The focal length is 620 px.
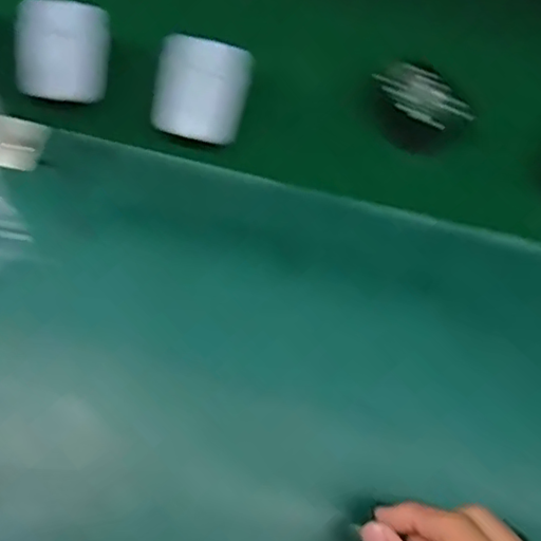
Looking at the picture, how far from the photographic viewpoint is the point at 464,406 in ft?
1.415

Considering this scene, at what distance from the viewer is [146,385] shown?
0.439m

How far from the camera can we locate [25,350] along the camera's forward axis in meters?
0.405

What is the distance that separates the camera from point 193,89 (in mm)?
438

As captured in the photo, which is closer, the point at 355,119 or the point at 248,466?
the point at 248,466

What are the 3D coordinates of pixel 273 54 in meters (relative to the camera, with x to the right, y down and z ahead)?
(0.002, -0.235, 0.694)

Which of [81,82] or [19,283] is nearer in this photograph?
[19,283]

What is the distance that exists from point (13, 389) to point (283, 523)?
8.24 inches

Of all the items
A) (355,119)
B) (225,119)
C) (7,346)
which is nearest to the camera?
(7,346)

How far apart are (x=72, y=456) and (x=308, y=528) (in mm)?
172

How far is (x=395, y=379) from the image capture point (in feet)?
1.476

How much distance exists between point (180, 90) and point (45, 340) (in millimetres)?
197

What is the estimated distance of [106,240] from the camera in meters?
0.422

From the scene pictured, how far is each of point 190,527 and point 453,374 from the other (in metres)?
0.215

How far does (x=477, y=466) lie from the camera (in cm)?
41.2

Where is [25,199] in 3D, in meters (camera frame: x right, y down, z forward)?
(-0.170, -0.050, 0.423)

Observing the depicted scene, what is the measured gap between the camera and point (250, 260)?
454 millimetres

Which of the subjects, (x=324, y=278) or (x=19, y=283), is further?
(x=324, y=278)

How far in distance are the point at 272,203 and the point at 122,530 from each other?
0.837 feet

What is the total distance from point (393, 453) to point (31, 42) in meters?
0.384

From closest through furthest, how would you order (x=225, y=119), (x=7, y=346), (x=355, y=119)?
(x=7, y=346) < (x=225, y=119) < (x=355, y=119)

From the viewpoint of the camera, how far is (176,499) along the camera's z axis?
42.9cm

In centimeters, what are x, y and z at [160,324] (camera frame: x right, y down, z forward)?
(-8.0, 4.0, 44.3)
